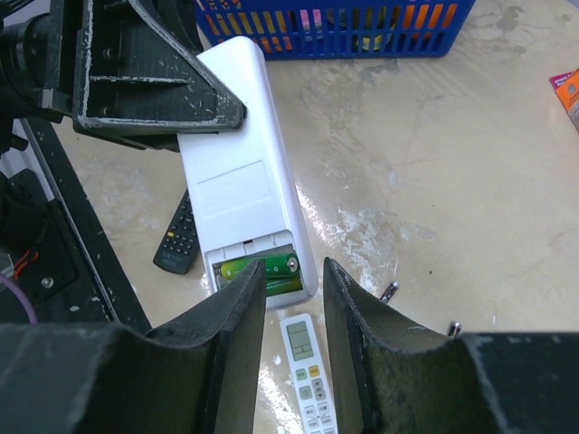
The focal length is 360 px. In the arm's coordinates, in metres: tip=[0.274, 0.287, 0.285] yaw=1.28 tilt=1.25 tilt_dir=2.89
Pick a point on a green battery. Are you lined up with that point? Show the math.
Green battery: pixel (280, 266)
Where the gripper would land if it went straight down: (296, 270)
Offset right in the image ≈ -0.007 m
Offset up in the image ≈ 0.002 m
Image right, in the arm's axes = (cos(yaw), sin(yaw)) = (cos(1.28), sin(1.28)) = (0.287, 0.958)
Image up, in the arm's axes = (-sin(yaw), cos(yaw)) = (-0.958, 0.287)
Move = offset right · image right + offset up · image up = -0.007 · (0.287, 0.958) + 0.002 · (-0.958, 0.287) = (-0.004, -0.006) m
Target = tip + move = (0.274, 0.287) + (-0.004, -0.006) = (0.270, 0.281) m
Length of the move = √((-0.004)² + (-0.006)²) = 0.007 m
Lined up (within 0.02 m)? 0.007 < 0.02, so yes
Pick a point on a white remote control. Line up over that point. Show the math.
White remote control: pixel (300, 341)
Where the gripper would land if it went straight down: (296, 270)
Offset right in the image ≈ -0.030 m
Offset up in the image ≈ -0.019 m
Image right, in the arm's axes = (cos(yaw), sin(yaw)) = (cos(1.28), sin(1.28)) = (0.287, 0.958)
Image up, in the arm's axes = (-sin(yaw), cos(yaw)) = (-0.958, 0.287)
Move = offset right · image right + offset up · image up = -0.030 · (0.287, 0.958) + (-0.019) · (-0.958, 0.287) = (0.010, -0.034) m
Target = tip + move = (0.274, 0.287) + (0.010, -0.034) = (0.284, 0.253) m
Length of the move = √(0.010² + (-0.034)²) = 0.035 m
Lined up before moving (within 0.02 m)? 0.035 ≥ 0.02, so no
